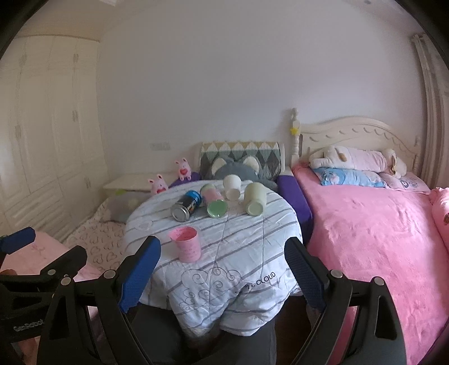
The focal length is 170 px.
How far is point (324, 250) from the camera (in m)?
0.600
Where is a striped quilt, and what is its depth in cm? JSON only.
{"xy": [242, 280], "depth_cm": 32.9}
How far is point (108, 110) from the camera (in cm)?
163.7
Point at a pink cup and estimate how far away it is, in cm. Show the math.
Position in the image: (190, 243)
Endpoints: (178, 248), (199, 238)
Size in the image = √((199 - 178)² + (248 - 238)²) = 23 px
Actual size ≈ 4.9 cm
Distance = focal length × actual size / size in the image = 170 × 4.9 / 23 = 36.2 cm
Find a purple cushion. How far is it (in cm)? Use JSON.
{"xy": [289, 188], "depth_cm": 102.1}
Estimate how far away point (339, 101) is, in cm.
111.8
